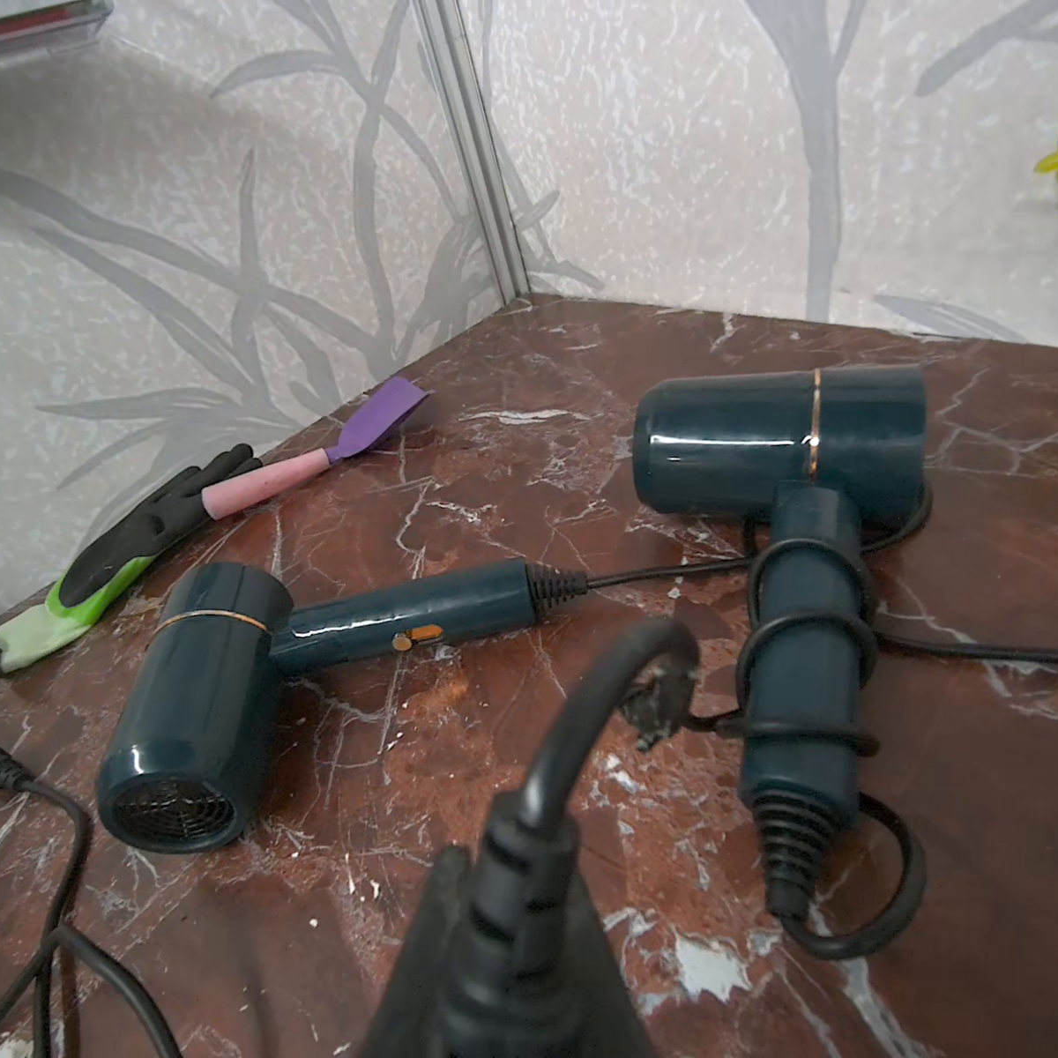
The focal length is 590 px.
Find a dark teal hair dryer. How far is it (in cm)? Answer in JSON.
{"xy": [797, 450], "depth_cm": 25.8}
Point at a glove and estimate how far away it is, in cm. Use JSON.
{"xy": [168, 516], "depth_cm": 50.1}
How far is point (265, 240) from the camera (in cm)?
60.3
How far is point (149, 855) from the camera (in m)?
0.273
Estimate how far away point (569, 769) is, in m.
0.074
